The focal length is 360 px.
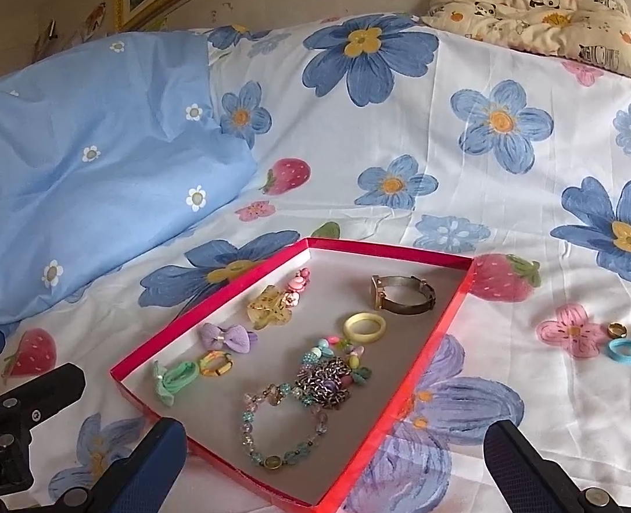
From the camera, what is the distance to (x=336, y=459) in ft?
0.59

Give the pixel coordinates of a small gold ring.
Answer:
(616, 330)

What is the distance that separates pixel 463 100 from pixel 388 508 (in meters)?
0.61

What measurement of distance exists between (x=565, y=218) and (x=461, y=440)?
18.70 inches

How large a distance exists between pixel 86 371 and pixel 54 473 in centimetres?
12.5

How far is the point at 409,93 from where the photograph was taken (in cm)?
59.0

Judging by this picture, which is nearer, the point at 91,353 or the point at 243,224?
the point at 91,353

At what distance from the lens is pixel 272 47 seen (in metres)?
0.74

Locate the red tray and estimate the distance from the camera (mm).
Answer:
(325, 470), 174 mm

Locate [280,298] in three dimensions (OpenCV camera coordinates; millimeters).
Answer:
(-33, 39, 336)

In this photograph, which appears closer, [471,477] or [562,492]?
[562,492]

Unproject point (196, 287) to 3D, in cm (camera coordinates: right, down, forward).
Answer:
(-15.8, 3.7, 45.5)

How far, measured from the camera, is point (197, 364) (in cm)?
27.5

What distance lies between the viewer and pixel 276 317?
1.078 feet

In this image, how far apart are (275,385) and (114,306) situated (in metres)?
0.31

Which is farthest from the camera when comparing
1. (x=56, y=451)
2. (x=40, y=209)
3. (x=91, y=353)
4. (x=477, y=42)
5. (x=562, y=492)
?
(x=40, y=209)

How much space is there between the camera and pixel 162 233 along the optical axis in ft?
2.08

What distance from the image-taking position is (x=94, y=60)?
0.67 meters

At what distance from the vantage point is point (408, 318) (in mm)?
303

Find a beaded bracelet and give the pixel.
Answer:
[276,430]
